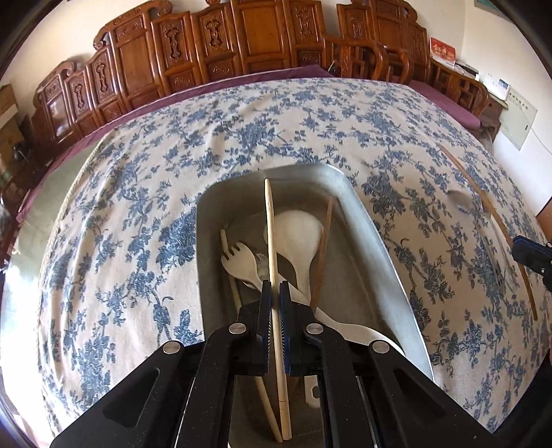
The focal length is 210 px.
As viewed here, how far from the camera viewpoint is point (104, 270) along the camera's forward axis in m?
0.190

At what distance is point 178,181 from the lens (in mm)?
257

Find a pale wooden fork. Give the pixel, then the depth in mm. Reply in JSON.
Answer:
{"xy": [242, 265], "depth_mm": 158}

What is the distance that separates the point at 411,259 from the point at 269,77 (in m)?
1.000

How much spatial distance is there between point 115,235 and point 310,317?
0.261 meters

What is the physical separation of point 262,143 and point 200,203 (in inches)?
6.68

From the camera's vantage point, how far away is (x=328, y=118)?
0.323 meters

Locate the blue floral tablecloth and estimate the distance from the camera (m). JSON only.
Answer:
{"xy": [138, 207], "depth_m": 0.239}

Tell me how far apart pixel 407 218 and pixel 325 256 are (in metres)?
0.109

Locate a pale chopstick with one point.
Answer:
(273,241)

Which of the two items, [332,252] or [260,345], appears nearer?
[260,345]

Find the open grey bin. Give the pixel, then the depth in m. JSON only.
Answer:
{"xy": [366, 221], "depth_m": 0.144}

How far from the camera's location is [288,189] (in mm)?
190

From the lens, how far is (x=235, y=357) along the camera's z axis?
6.9cm

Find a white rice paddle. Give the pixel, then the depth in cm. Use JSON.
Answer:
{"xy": [297, 238], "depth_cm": 17.3}

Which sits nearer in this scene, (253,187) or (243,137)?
(253,187)

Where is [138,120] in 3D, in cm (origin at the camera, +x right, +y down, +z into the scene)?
(-36.8, -30.6, 42.2)

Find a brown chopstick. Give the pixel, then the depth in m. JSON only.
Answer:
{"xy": [321, 260], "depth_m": 0.167}

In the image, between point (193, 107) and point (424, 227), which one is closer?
point (424, 227)

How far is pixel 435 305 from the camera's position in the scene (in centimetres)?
14.7

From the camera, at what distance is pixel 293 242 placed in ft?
0.561

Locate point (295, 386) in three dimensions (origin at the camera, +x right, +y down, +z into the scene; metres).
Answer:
(0.015, 0.111, 0.125)

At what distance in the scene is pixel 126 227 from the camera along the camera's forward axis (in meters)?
0.223
